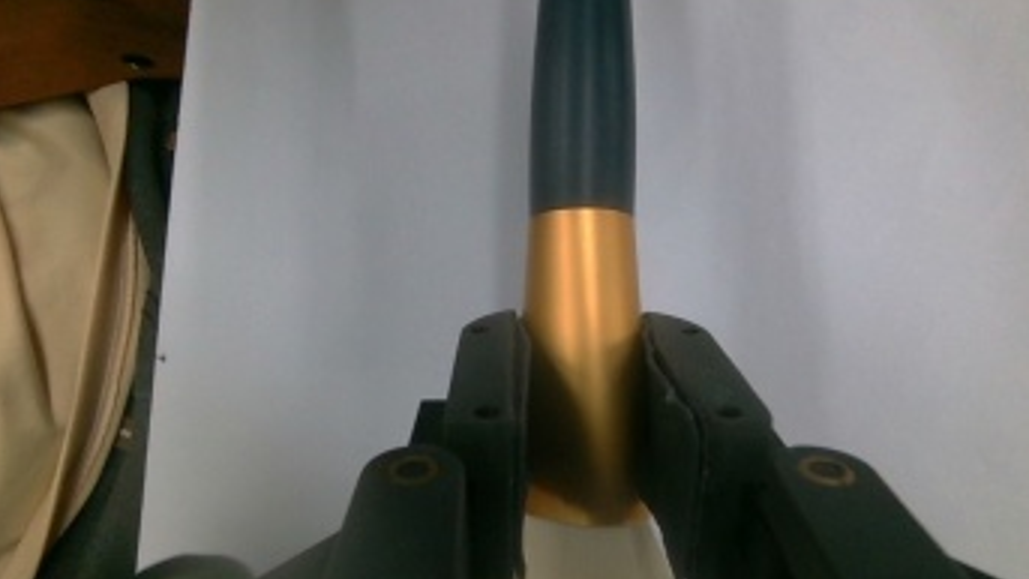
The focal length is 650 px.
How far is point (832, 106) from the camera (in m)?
0.17
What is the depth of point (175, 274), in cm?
18.5
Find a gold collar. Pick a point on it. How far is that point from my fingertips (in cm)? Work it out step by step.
Where the fingertips would meet: pixel (572, 364), depth ~ 11.2 cm
Gold collar: pixel (577, 364), depth ~ 8.4 cm
Forward = object depth - fingertip depth = 8.4 - 11.2 = -2.8 cm
Right of the fingertips ~ -0.1 cm
Down from the fingertips ~ -0.2 cm
Total distance = sqrt(forward**2 + right**2 + down**2) = sqrt((-2.8)**2 + (-0.1)**2 + (-0.2)**2) = 2.8 cm
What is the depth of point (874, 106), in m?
0.17
